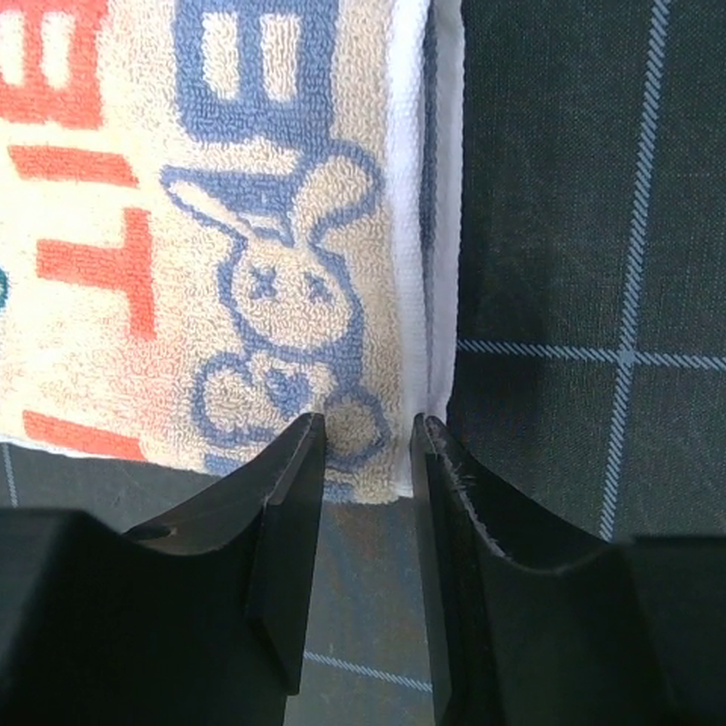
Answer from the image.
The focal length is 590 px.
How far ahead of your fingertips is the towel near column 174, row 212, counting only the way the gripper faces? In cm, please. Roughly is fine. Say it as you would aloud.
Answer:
Four centimetres.
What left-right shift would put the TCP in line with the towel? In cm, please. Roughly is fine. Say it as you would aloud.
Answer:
Five centimetres to the left.
